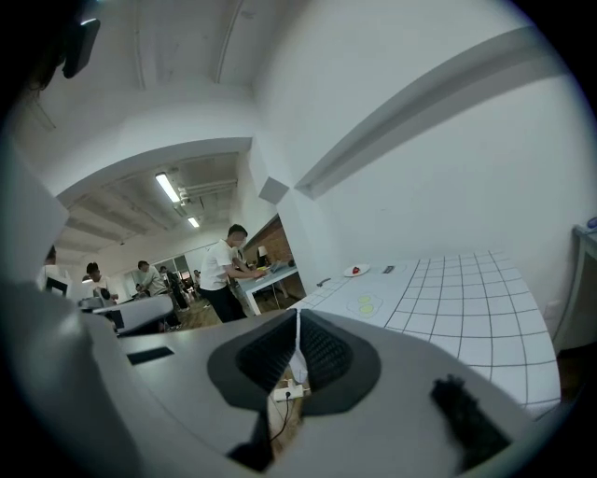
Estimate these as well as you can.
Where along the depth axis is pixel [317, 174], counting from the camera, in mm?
1043 millimeters.
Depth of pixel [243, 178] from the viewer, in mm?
2512 millimeters.
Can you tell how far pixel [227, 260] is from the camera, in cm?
140.2 centimeters.
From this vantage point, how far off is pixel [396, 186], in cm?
64.1 centimeters.
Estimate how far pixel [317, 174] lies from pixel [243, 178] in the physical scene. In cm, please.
201.2 centimeters.
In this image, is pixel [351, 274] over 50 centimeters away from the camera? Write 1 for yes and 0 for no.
1
